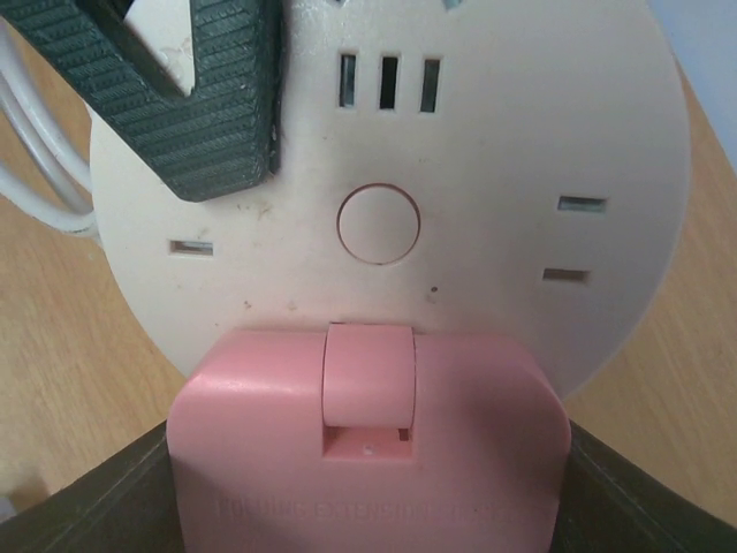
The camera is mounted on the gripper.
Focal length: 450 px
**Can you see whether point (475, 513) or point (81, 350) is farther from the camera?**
Point (81, 350)

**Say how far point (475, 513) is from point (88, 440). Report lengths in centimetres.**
21.2cm

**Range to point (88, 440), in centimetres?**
21.5cm

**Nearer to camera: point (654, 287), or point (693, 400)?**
Point (654, 287)

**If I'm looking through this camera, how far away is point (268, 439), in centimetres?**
6.9cm

